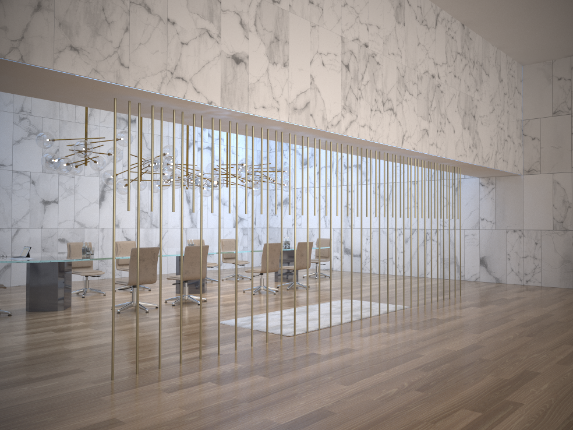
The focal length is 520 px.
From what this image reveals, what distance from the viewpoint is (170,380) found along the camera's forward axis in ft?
14.7

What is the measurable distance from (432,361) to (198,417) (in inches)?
100

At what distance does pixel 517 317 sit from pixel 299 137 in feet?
13.6

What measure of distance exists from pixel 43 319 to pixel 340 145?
4.91 meters

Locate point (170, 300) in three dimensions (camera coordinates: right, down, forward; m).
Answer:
(-2.05, 1.51, 9.11)

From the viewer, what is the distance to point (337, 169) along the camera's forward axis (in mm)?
6932

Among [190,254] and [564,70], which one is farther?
[564,70]

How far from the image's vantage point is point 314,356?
5298 millimetres

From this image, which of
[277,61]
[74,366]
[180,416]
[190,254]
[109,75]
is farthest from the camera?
[190,254]

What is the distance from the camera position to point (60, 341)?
596cm

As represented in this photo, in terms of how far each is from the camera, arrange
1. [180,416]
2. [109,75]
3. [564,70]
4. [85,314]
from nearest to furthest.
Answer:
[180,416]
[109,75]
[85,314]
[564,70]

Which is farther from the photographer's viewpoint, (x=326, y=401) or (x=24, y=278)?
(x=24, y=278)

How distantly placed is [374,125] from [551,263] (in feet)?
21.7

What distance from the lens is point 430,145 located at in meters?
8.36

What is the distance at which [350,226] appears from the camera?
14914 millimetres

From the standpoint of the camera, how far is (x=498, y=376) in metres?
4.62

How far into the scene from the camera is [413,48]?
7.98 m

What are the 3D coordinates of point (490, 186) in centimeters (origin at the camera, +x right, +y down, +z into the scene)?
(483, -67, 1224)

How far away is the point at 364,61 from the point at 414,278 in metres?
7.40

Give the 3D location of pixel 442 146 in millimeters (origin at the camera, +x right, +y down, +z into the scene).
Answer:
(2637, -1154, 8700)

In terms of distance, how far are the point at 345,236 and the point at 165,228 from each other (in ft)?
16.8

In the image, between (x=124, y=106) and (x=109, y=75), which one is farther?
(x=124, y=106)

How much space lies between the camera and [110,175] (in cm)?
946
